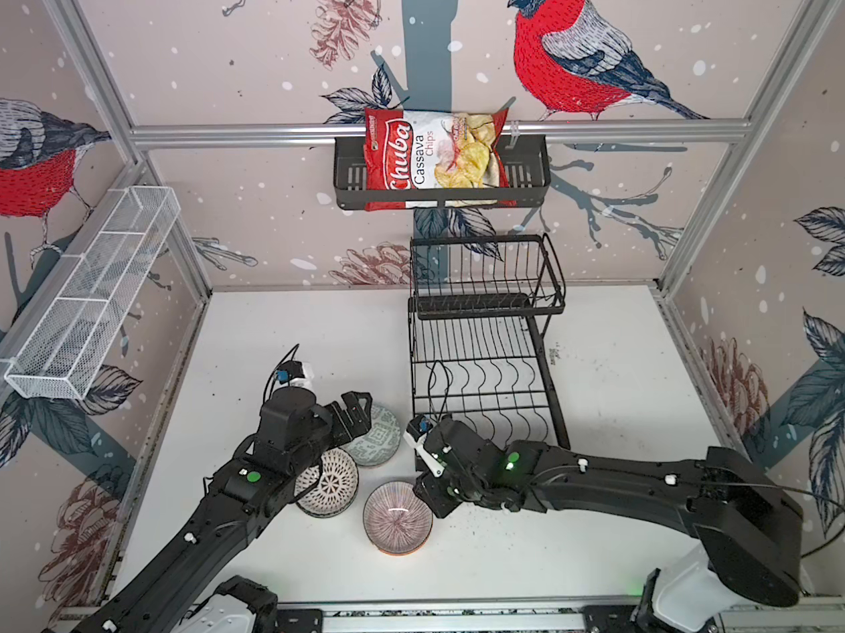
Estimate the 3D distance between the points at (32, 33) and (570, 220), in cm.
104.6
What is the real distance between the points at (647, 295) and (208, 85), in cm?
108.7
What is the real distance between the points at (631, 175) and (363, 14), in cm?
63.3
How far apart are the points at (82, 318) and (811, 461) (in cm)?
122.0
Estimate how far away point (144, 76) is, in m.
0.893
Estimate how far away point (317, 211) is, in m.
1.104
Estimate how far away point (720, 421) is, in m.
1.035
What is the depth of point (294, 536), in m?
0.827
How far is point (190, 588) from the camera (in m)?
0.476
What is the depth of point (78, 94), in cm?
84.9
